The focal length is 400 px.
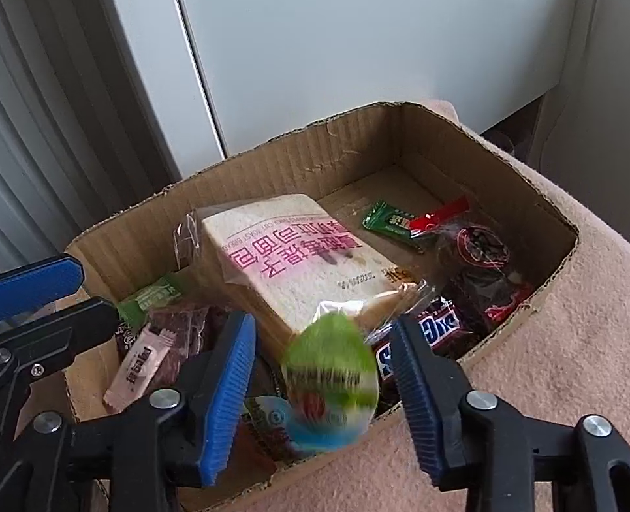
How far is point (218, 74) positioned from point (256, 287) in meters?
0.164

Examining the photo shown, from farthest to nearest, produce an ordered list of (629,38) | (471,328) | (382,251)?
(629,38) → (382,251) → (471,328)

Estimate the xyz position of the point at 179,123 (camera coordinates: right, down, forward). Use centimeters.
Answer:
(-9.4, -9.0, 25.4)

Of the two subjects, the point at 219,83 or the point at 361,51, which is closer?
the point at 219,83

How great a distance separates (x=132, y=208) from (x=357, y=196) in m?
0.156

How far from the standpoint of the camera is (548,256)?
203mm

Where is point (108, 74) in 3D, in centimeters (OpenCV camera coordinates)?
(-19.3, -16.4, 31.1)

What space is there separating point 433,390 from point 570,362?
0.558 ft

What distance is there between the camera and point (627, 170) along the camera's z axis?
54.6 centimetres

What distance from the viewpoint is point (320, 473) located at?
18.2 cm

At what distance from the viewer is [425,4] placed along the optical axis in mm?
316

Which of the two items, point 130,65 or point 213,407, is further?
point 130,65

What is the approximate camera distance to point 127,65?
21.3cm

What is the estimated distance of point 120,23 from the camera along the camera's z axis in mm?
185

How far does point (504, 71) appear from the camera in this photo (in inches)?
18.23

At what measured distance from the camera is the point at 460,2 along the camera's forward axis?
1.105 ft

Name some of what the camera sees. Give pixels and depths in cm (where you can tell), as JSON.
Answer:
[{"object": "green sachet", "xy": [392, 220], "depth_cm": 26.2}, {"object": "pink sachet", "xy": [137, 364], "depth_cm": 18.3}, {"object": "green-lidded jelly cup", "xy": [330, 383]}, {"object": "open cardboard box", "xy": [316, 128], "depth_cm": 25.6}, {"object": "pink cloth", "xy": [610, 396], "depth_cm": 17.9}]

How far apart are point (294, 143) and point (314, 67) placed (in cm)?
9.2
